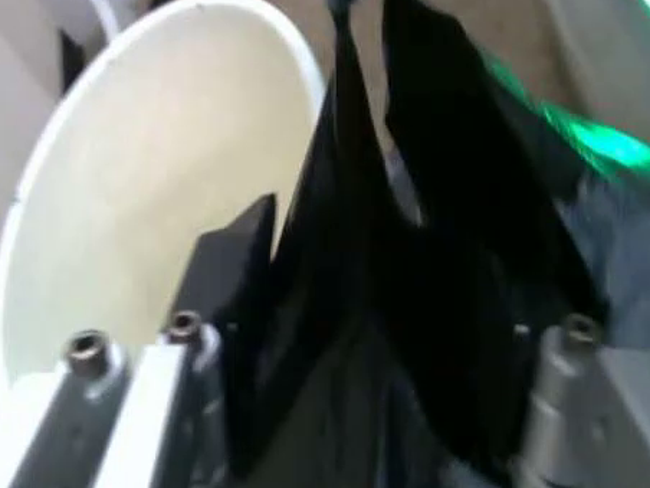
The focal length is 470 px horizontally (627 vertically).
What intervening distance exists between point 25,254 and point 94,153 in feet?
0.25

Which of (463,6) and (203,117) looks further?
(463,6)

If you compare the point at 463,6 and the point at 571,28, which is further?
the point at 463,6

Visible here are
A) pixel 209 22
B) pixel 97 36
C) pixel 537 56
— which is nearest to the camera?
pixel 209 22

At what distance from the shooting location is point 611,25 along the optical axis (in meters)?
0.36

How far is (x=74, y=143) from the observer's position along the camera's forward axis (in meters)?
0.36

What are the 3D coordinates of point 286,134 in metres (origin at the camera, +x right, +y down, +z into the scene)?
(-0.030, -0.065, 0.370)

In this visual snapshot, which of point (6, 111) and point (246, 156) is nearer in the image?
point (246, 156)

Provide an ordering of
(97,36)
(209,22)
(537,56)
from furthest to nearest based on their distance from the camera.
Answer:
(97,36)
(537,56)
(209,22)

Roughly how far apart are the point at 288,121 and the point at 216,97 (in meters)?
0.07

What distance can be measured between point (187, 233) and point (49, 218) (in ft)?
0.38

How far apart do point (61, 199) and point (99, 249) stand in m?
0.04

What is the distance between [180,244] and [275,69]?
17.0 centimetres

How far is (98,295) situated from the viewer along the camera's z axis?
37.1cm

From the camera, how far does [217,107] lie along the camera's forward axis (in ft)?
1.26

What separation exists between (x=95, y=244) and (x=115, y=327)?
0.05 meters

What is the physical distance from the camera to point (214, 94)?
377 millimetres

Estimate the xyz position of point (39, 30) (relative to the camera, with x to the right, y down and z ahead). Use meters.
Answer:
(-0.474, -0.265, 0.754)

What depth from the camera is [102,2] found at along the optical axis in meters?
0.79

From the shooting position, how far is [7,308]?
31.2 cm

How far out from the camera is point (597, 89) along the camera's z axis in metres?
0.40

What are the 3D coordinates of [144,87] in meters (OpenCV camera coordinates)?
(-0.144, -0.094, 0.367)

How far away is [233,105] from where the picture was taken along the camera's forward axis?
0.38 m
